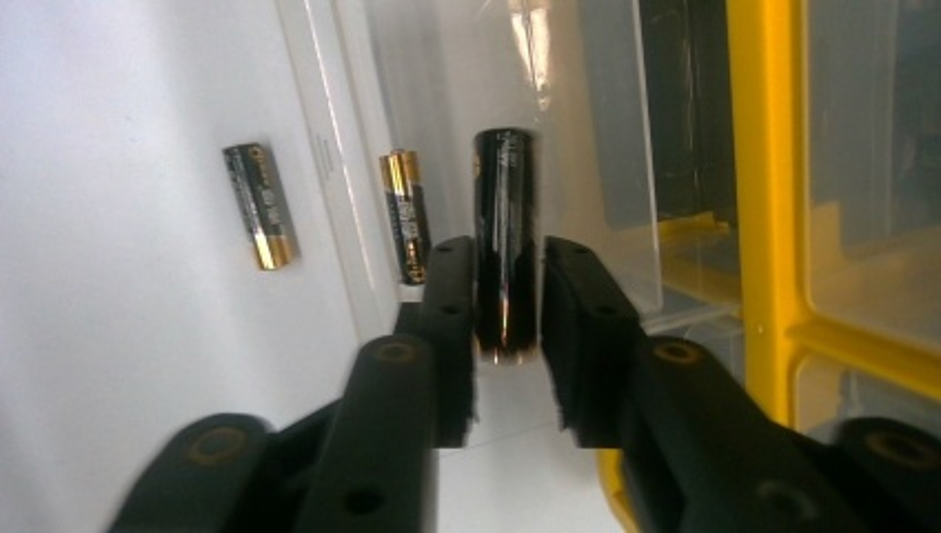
Prompt: If the smooth black-and-gold battery near (247, 156) had been mistakenly moved to exactly where the AA battery near (504, 327) is, which way would it need to go back in the image, right or left?
Response: Left

Prompt: If this photo were printed as a transparency, would the smooth black-and-gold battery near (247, 156) appear on the right or left when viewed face-down?
Response: Right

Prompt: Imagine walking toward the camera from a point far beyond both objects along its line of sight. Which would you reach second, the AA battery near (504, 327) or the smooth black-and-gold battery near (247, 156)?
Response: The AA battery

